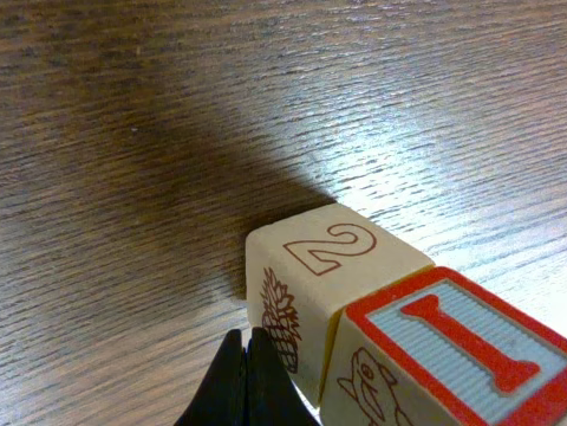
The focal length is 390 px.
The distance from the camera to point column 312, row 89 is 86 mm.
The distance between the lens and point column 104, row 140 is 71 mm.
The Euclidean distance from point column 80, row 373 to point column 116, row 135 measures 63 mm.
From point column 13, row 294 to point column 312, row 89 it is 78 mm.
The estimated depth of point column 69, row 342 from the camera is 87 mm.
Point column 80, row 373 appears at a camera distance of 92 mm.
The camera sees point column 13, row 294 at a depth of 76 mm.
